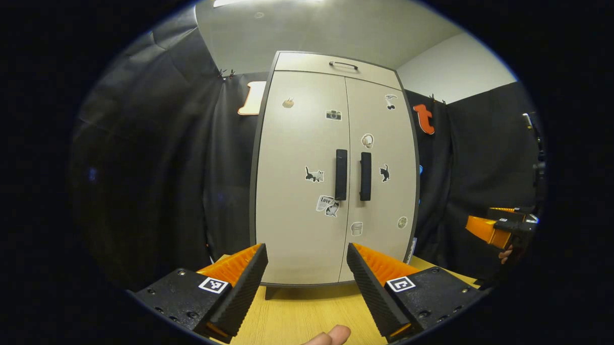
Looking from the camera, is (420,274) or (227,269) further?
(227,269)

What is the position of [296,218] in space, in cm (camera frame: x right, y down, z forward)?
(-2.7, 13.5, 40.1)

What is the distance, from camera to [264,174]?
15.80 inches

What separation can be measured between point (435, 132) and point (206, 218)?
1.521 m

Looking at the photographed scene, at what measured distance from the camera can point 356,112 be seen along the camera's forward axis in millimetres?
442

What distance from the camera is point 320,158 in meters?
0.418

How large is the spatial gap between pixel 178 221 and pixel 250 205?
533 mm

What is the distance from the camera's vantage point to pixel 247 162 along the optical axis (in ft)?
2.681

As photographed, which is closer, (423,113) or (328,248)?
(328,248)

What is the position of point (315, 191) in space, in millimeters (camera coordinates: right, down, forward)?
(21, 54, 410)

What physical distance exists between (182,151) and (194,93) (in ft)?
1.192

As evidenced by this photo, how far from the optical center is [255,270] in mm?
98

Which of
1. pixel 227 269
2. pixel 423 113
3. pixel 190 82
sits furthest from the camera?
pixel 423 113

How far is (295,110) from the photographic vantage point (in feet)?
1.393

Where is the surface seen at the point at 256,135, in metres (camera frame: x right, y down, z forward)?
(-0.134, -0.112, 0.407)

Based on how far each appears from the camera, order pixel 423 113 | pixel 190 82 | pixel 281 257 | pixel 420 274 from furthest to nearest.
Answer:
pixel 423 113
pixel 190 82
pixel 281 257
pixel 420 274

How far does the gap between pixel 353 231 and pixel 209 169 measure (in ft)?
2.626

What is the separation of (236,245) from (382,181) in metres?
0.844

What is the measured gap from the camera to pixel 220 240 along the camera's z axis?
766 millimetres

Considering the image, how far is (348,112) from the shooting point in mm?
440

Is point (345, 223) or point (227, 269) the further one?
point (345, 223)

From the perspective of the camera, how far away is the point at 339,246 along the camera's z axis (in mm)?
407

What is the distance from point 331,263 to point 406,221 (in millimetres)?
278
